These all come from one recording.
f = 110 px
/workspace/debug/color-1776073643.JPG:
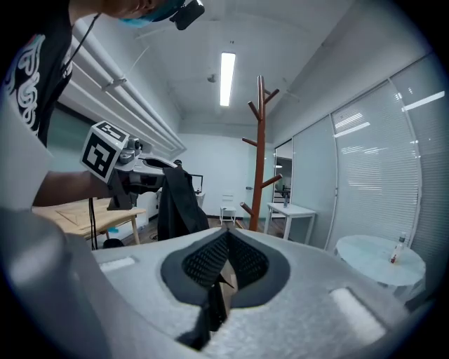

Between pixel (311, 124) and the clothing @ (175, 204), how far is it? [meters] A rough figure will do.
2.5 metres
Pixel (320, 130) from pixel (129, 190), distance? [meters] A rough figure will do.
2.4 metres
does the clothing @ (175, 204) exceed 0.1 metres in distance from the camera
Yes
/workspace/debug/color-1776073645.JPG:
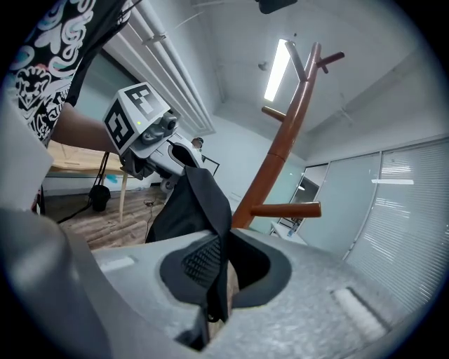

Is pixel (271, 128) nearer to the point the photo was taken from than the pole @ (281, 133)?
No
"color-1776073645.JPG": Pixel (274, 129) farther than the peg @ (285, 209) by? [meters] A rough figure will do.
2.7 metres
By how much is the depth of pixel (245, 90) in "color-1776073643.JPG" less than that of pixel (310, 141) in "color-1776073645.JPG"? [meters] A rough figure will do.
0.5 metres
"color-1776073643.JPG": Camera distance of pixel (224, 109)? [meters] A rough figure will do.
3.0 metres
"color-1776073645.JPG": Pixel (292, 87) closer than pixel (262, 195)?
No
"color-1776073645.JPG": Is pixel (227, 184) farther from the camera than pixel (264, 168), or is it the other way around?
Pixel (227, 184)
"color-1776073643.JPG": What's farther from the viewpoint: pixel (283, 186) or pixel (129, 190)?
Pixel (283, 186)
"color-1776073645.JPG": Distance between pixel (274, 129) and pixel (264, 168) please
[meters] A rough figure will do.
3.3 metres
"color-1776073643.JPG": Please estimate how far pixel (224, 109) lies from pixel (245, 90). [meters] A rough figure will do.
1.0 metres
